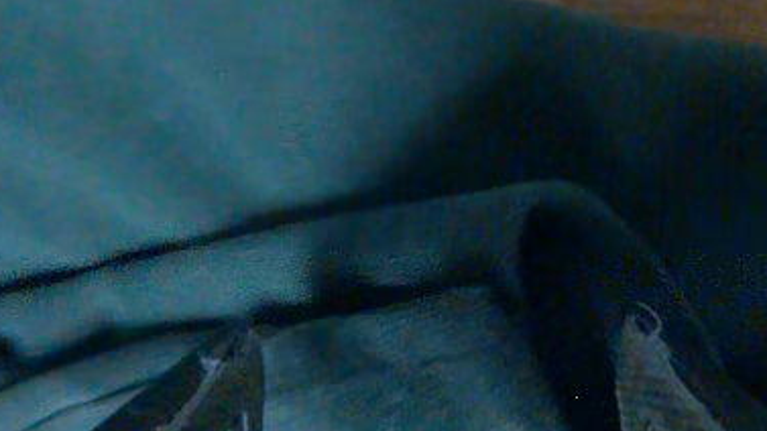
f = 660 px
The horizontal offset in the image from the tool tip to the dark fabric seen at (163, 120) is 2 inches to the left.
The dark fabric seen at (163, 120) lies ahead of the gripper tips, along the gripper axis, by 2 inches.
